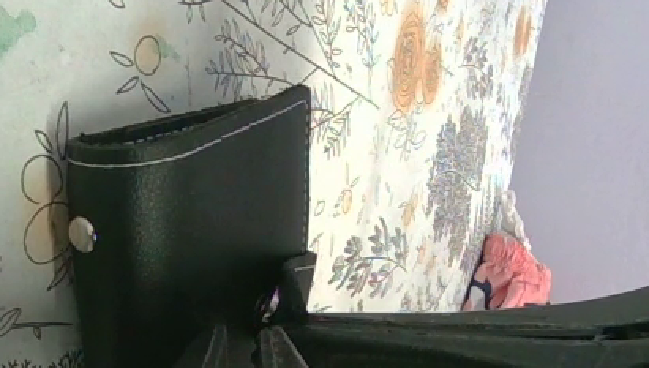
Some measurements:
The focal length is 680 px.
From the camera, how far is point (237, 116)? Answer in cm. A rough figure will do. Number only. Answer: 14
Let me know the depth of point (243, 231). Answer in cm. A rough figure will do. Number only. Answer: 15
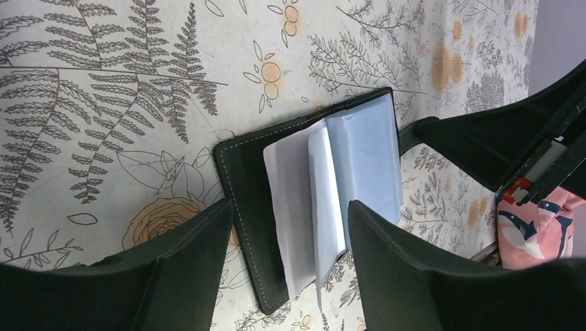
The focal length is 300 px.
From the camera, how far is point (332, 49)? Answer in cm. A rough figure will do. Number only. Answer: 19
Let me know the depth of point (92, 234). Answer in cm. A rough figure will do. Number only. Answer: 11
